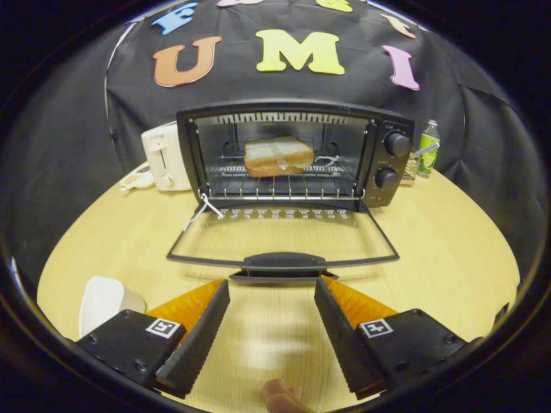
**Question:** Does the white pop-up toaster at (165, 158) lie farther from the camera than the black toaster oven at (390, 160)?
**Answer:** yes

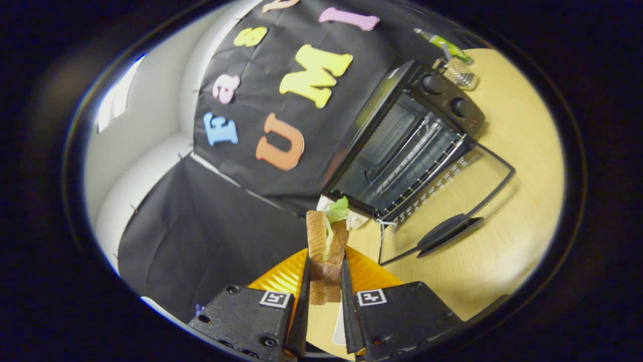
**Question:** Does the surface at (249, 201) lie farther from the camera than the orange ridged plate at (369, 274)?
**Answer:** yes

